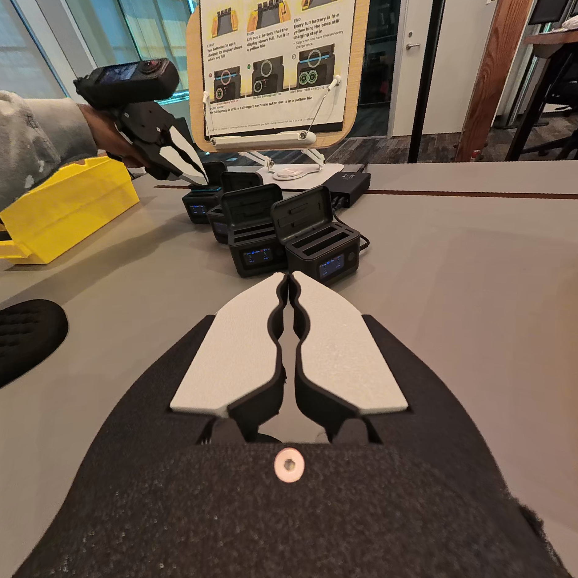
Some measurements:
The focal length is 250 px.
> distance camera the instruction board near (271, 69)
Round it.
I'd estimate 42 cm.
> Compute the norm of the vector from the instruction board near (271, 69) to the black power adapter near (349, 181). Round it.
Roughly 23 cm.
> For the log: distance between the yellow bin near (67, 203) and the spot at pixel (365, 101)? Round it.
457 cm or so.
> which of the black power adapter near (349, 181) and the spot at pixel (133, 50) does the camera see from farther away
The spot at pixel (133, 50) lies farther out.
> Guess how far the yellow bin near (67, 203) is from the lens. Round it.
45 cm, roughly.
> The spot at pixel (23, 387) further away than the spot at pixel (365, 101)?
no
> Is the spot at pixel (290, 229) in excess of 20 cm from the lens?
yes
